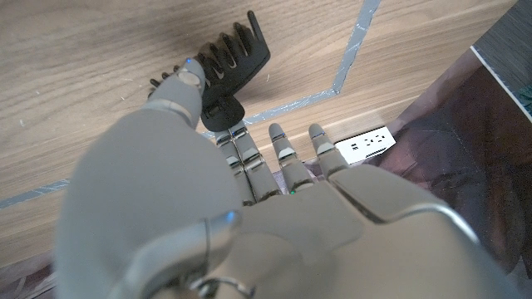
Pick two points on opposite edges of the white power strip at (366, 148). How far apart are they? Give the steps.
Real size ≈ 6.0 cm
Edge pixels: (362, 134), (370, 157)
Size in the image = √((370 − 362)² + (157 − 134)²) = 24 px
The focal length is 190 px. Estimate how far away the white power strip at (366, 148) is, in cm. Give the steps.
Distance = focal length × real size / size in the image = 190 × 6.0 / 24 = 47.5 cm
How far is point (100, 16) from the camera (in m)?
0.116
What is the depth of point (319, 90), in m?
0.252
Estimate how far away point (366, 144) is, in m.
0.447
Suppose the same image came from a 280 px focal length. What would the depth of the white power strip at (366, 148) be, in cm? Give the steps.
Distance = focal length × real size / size in the image = 280 × 6.0 / 24 = 70.0 cm
